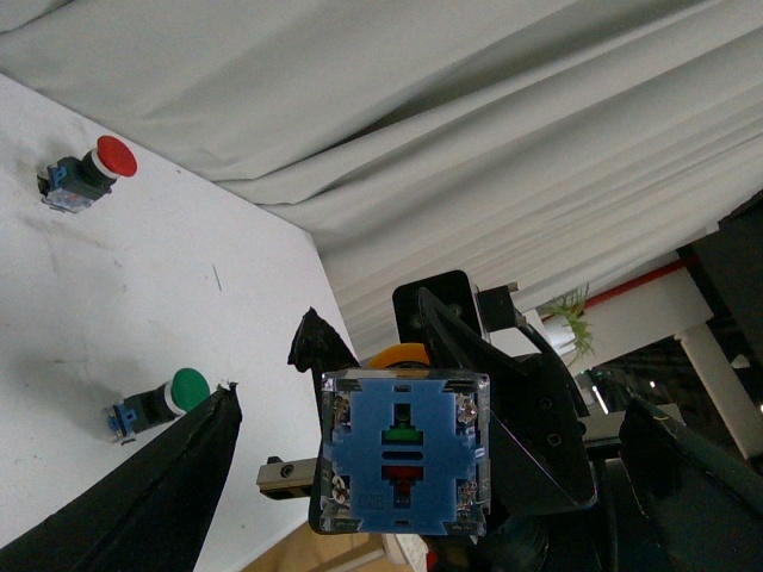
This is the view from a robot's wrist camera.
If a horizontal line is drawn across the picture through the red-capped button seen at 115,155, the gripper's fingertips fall below it.
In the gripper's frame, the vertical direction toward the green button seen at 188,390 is down.
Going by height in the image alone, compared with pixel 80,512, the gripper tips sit higher.
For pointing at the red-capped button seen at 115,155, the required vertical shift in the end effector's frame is down.
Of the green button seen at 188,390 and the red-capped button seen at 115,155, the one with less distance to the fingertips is the green button.
